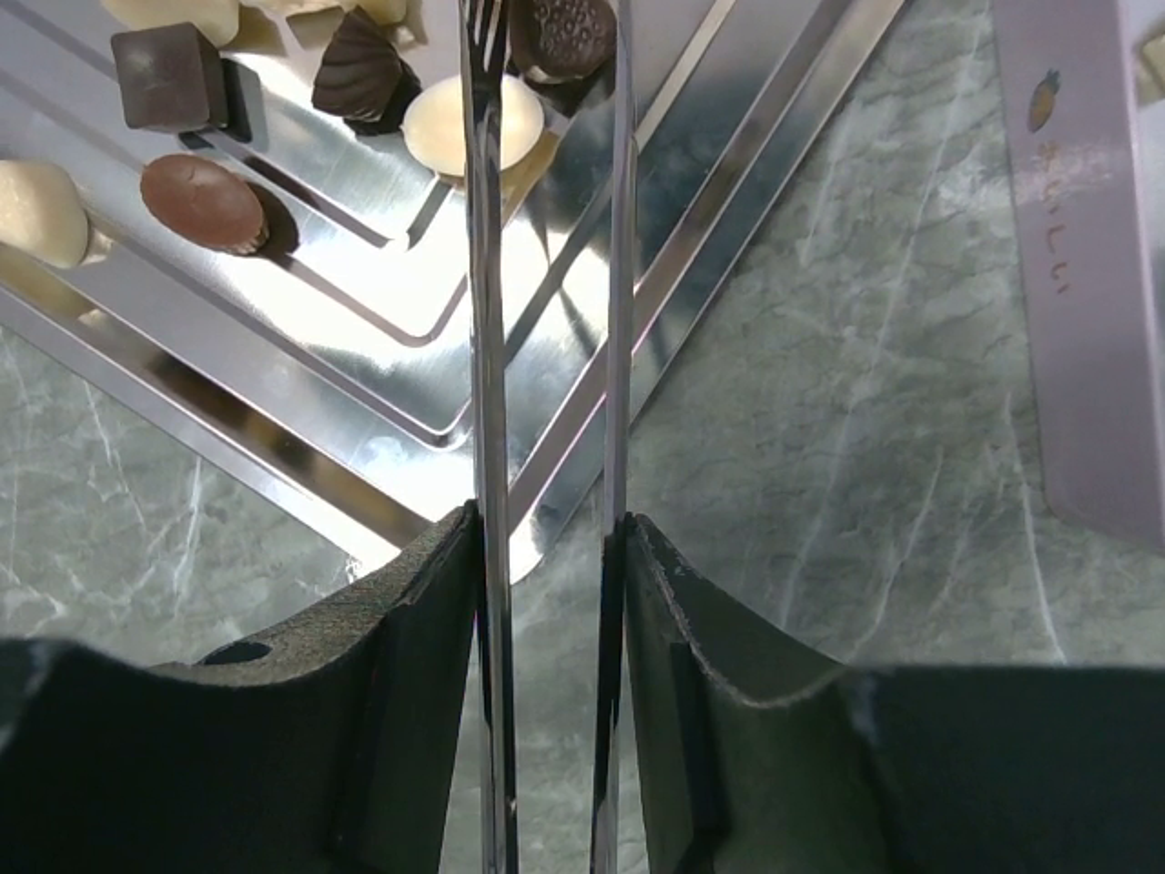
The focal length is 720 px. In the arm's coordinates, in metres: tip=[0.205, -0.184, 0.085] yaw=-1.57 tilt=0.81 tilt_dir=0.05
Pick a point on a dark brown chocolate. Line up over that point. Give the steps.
Dark brown chocolate: pixel (172, 82)
Going straight down, the gripper lands at: (574, 481)
Offset right in the picture ≈ -0.117 m
Offset up in the picture ≈ 0.115 m
Picture right, in the arm's axes = (cos(yaw), sin(yaw)) = (cos(-1.57), sin(-1.57)) = (0.001, -1.000)
Picture up, in the arm's axes = (-sin(yaw), cos(yaw)) = (1.000, 0.001)
Move = offset right × picture right + offset up × picture up = -0.117 × (0.001, -1.000) + 0.115 × (1.000, 0.001) = (0.115, 0.117) m
Target = tip + move = (0.205, -0.184) + (0.115, 0.117) = (0.320, -0.067) m
Length of the move = √(0.115² + 0.117²) = 0.164 m
Lined up already (within 0.02 m)? 0.164 ≥ 0.02, so no
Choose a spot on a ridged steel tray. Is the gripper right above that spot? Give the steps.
Ridged steel tray: pixel (304, 365)
Going straight down, the gripper lands at: (574, 481)
Offset right in the picture ≈ -0.088 m
Offset up in the picture ≈ 0.035 m
Picture right, in the arm's axes = (cos(yaw), sin(yaw)) = (cos(-1.57), sin(-1.57)) = (0.001, -1.000)
Picture up, in the arm's axes = (-sin(yaw), cos(yaw)) = (1.000, 0.001)
Move = offset right × picture right + offset up × picture up = -0.088 × (0.001, -1.000) + 0.035 × (1.000, 0.001) = (0.035, 0.088) m
Target = tip + move = (0.205, -0.184) + (0.035, 0.088) = (0.240, -0.096) m
Length of the move = √(0.035² + 0.088²) = 0.095 m
Lined up (within 0.02 m)? 0.095 ≥ 0.02, so no
